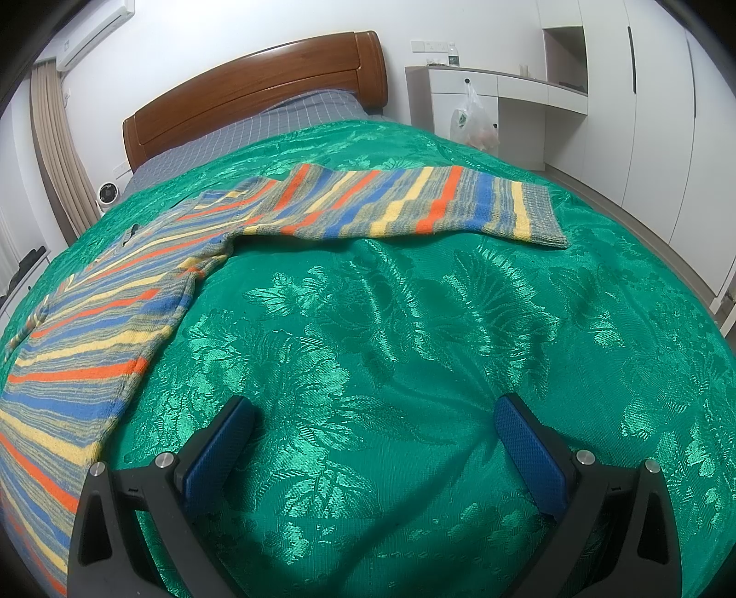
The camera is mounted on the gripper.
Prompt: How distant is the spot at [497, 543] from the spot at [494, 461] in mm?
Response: 27 mm

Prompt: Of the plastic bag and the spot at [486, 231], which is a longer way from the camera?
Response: the plastic bag

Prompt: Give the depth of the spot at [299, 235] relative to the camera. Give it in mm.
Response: 171 mm

